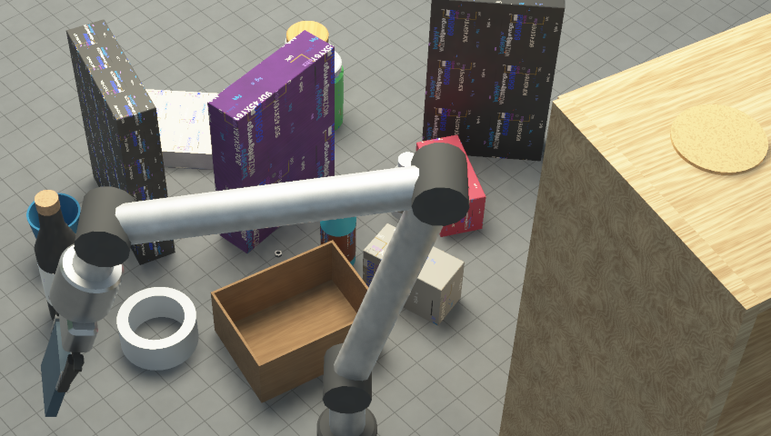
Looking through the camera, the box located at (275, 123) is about 1.90 meters away.
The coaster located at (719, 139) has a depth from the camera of 1.32 meters.
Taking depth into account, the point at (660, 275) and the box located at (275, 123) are 0.75 meters apart.
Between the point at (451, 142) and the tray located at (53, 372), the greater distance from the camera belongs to the point at (451, 142).
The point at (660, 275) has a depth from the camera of 1.29 meters.
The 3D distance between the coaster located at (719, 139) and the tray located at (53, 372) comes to 0.84 meters.
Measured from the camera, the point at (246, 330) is 1.92 meters away.
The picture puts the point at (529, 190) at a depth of 2.12 meters.
